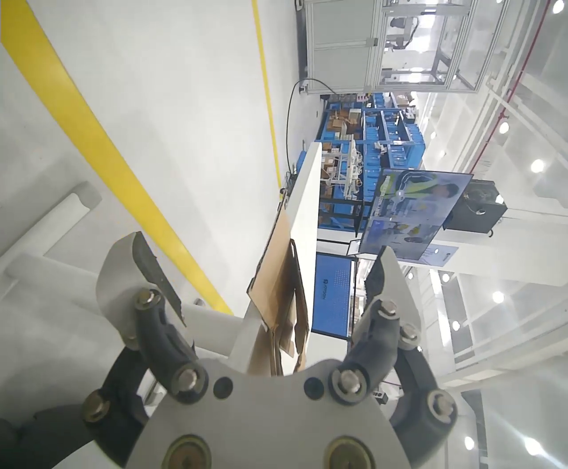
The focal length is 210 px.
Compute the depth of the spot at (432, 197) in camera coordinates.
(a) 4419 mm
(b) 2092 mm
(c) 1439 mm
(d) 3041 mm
b
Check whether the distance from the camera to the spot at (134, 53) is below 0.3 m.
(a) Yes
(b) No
b
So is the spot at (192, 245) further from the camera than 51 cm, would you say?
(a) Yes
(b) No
a
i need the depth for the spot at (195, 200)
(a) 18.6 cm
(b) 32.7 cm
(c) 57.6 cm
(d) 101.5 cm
d
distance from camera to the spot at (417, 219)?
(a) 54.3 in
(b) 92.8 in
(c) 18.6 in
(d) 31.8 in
b
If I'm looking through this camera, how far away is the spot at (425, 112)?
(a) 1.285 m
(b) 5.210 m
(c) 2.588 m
b
